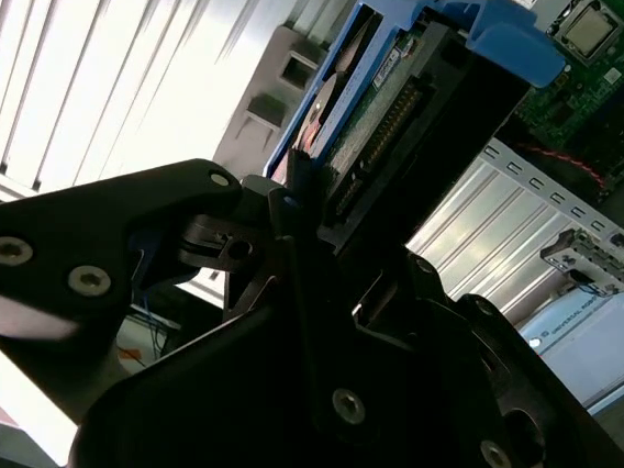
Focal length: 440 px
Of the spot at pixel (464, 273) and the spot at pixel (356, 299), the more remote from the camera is the spot at pixel (464, 273).
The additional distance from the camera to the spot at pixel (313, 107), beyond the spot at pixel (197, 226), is 3.8 inches.
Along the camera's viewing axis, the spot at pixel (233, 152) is 18.6 inches out.
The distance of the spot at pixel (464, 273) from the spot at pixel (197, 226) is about 20.4 inches.
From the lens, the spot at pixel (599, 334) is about 23.0 inches away.
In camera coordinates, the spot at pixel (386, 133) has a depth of 4.6 inches.
